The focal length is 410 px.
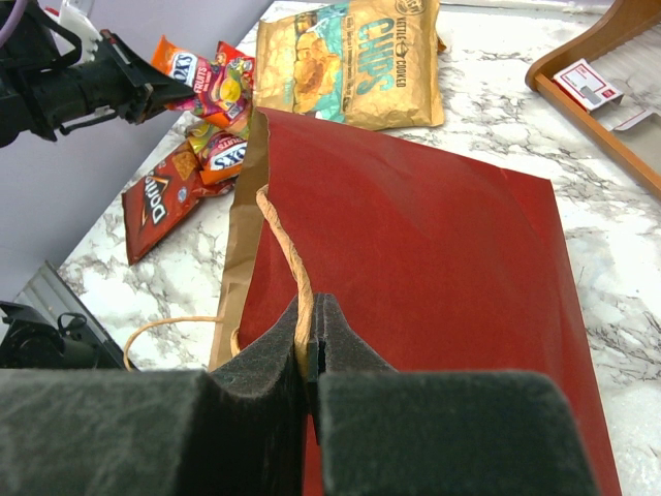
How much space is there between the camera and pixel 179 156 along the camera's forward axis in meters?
0.658

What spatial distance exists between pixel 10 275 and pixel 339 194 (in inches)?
31.46

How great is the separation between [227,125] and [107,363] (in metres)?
0.388

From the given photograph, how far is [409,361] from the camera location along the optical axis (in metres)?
0.178

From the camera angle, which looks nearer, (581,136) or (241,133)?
(581,136)

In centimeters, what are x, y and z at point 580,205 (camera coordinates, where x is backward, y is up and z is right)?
(-41.7, 4.6, 25.8)

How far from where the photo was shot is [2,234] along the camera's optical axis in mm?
697

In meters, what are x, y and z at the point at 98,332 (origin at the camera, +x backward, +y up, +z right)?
(-0.621, -0.126, -0.360)

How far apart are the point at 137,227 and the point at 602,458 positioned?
26.32 inches

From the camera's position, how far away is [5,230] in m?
0.699

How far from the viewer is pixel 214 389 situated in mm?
35

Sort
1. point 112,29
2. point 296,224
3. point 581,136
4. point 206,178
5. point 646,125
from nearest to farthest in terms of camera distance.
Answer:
point 296,224 < point 646,125 < point 581,136 < point 206,178 < point 112,29

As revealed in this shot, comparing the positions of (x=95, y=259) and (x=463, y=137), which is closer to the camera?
(x=463, y=137)

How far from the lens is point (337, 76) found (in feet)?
1.911

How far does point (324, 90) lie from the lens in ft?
1.932

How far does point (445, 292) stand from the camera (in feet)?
0.693

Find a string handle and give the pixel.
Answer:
[293,258]

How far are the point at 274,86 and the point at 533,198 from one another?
0.439m
